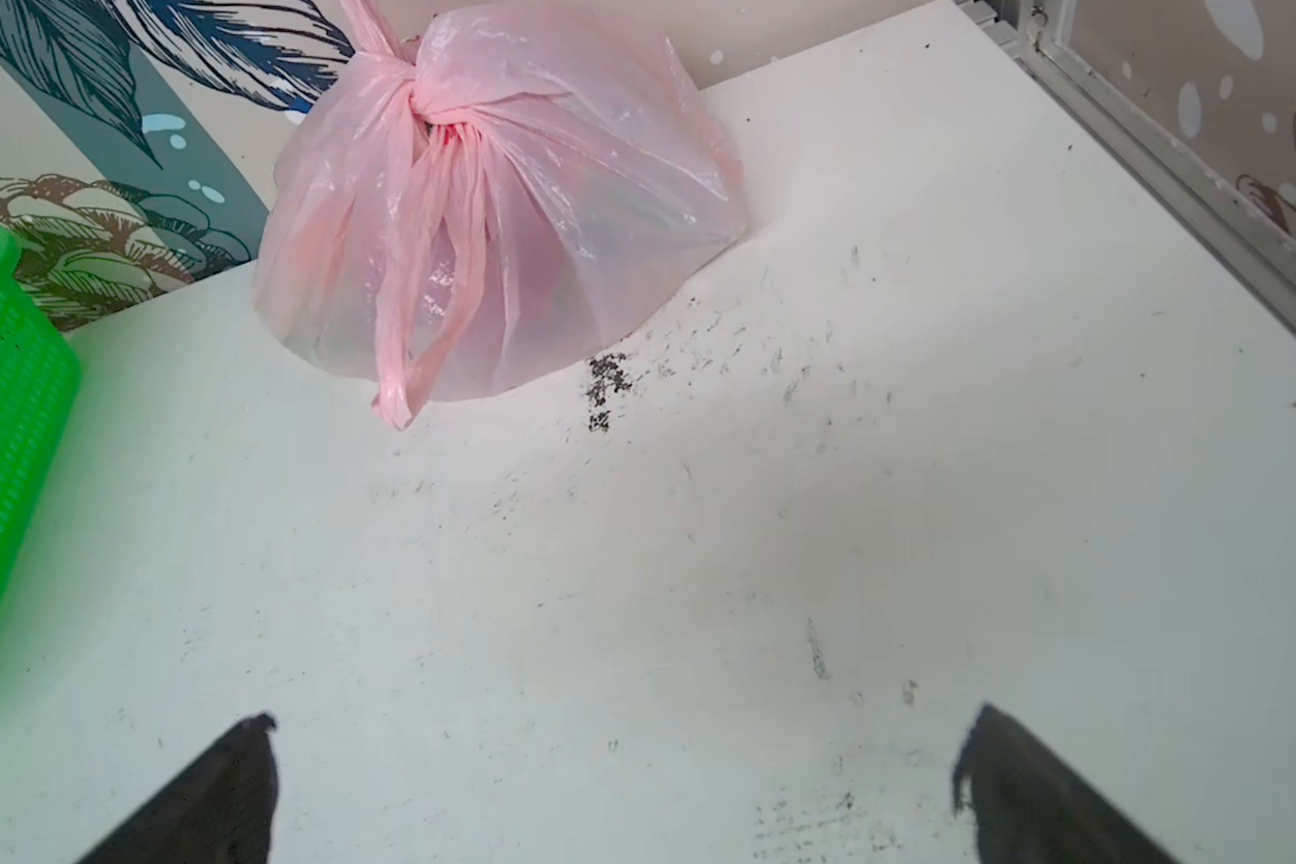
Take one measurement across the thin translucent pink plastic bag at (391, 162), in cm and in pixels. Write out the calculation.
Actual span: about 21.4 cm
Endpoints: (279, 336), (495, 4)
Apparent span = sqrt((495 - 279)^2 + (336 - 4)^2) = 396 px
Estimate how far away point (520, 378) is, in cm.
37.1
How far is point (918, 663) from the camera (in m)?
0.25
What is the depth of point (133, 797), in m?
0.31
